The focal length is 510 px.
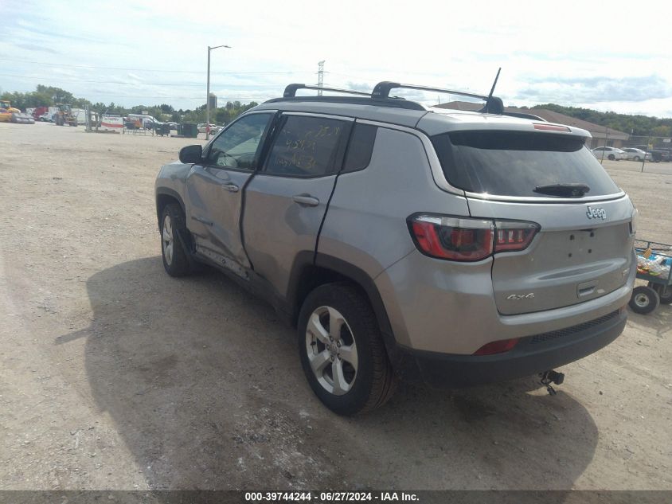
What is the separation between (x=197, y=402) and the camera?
10.9 feet

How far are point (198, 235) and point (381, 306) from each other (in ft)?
8.70

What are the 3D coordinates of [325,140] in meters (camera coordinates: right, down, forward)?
(-0.07, -0.75, 3.46)

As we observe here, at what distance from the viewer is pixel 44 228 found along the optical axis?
7223mm

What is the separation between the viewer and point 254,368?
3.83 meters

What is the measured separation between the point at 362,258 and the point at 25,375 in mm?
2506

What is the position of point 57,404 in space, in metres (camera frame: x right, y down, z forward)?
(-1.74, 0.95, 3.21)

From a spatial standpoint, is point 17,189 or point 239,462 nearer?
point 239,462

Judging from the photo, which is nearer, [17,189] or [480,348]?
[480,348]

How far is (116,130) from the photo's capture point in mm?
48202

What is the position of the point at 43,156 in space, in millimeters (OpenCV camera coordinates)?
(-9446, -3084, 16539)

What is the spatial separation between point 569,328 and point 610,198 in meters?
0.87

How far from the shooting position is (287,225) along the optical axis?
3.51 metres

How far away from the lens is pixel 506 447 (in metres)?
3.09

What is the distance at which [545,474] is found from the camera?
2.88 metres

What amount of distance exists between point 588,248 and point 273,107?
2598mm

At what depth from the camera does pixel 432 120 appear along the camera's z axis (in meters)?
2.84

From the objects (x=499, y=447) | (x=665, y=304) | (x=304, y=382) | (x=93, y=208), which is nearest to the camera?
(x=499, y=447)

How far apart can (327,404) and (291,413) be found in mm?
236

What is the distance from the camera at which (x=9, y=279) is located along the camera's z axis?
17.2 ft

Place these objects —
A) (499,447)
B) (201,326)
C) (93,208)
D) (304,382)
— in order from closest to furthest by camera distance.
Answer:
(499,447) < (304,382) < (201,326) < (93,208)

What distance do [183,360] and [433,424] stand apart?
1887 millimetres

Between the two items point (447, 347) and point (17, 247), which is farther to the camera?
point (17, 247)
